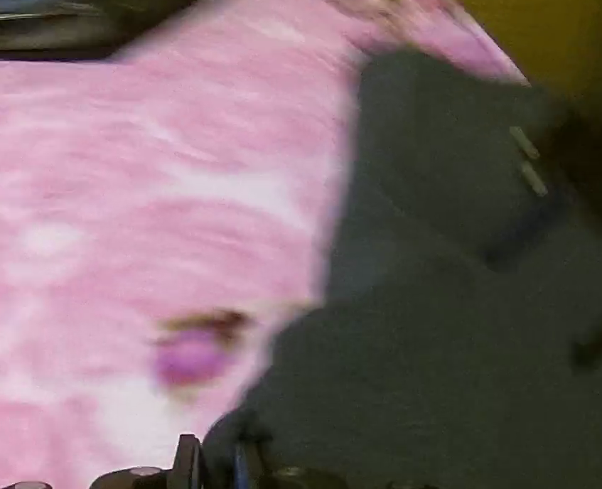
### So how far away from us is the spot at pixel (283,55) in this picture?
17.6 inches

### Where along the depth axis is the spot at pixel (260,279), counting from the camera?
9.8 inches

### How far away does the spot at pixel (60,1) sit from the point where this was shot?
17.9 inches

